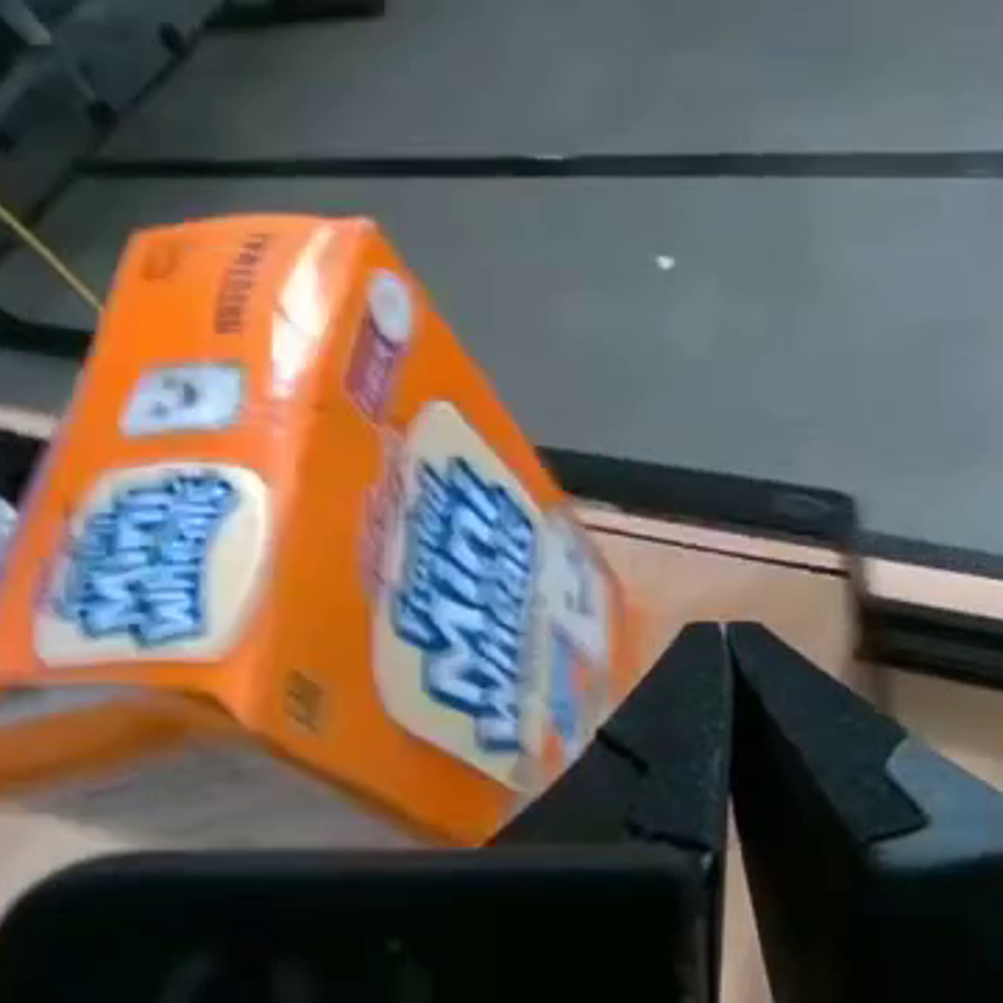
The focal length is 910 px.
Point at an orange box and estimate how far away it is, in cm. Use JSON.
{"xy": [305, 631], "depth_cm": 8.7}
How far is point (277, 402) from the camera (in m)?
0.090
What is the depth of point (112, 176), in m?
2.697
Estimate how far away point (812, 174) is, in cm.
178.5
